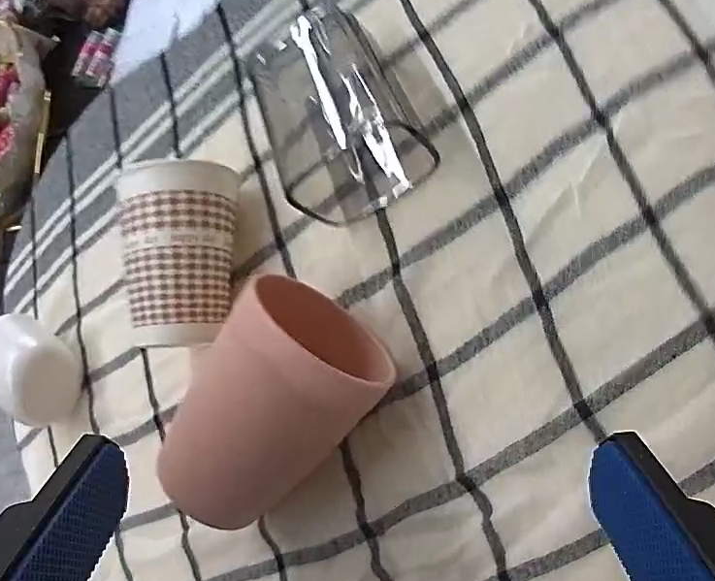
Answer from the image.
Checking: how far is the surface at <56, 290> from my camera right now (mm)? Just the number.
426
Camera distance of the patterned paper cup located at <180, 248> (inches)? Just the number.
11.4
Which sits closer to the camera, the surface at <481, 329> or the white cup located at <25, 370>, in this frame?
surface at <481, 329>
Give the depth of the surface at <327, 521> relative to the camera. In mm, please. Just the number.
268
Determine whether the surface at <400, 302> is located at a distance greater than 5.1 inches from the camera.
Yep.
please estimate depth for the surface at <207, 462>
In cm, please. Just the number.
24.1
